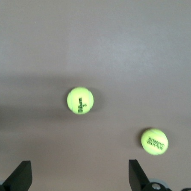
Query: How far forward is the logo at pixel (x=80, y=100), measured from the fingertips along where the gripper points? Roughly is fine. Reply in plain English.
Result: Along the gripper's pointing direction, the logo at pixel (x=80, y=100) lies ahead of the fingertips by 25cm.
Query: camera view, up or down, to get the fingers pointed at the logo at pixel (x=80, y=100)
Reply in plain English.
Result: To be aimed dead at the logo at pixel (x=80, y=100), I should move in my camera view up.
